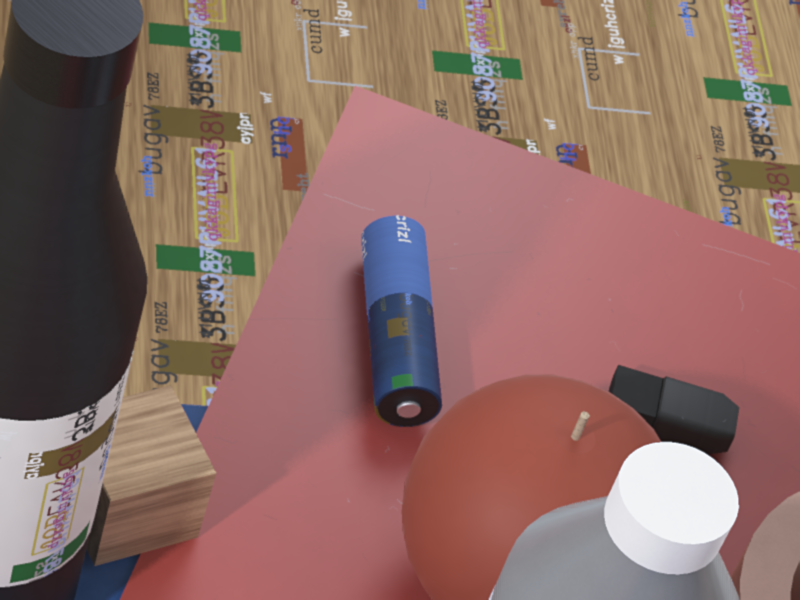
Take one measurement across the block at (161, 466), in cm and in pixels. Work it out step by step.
True span ≈ 4.6 cm
Opposite edges: (141, 552), (177, 400)
Apparent span = √((177 − 141)² + (552 − 400)²) = 156 px
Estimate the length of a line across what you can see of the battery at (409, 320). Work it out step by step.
True span ≈ 2.0 cm
Opposite edges: (368, 324), (433, 318)
Apparent span = √((433 − 368)² + (324 − 318)²) = 65 px
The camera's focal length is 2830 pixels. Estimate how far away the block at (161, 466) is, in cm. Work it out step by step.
Depth = focal length × true span / apparent span = 2830 × 4.6 / 156 = 83.4 cm
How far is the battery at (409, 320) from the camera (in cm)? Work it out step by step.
Depth = focal length × true span / apparent span = 2830 × 2.0 / 65 = 87.1 cm
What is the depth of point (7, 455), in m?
0.72
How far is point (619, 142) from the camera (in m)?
1.91
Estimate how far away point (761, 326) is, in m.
0.94
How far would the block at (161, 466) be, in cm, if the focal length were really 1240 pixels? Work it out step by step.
Depth = focal length × true span / apparent span = 1240 × 4.6 / 156 = 36.6 cm
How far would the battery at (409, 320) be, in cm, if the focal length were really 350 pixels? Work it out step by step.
Depth = focal length × true span / apparent span = 350 × 2.0 / 65 = 10.8 cm
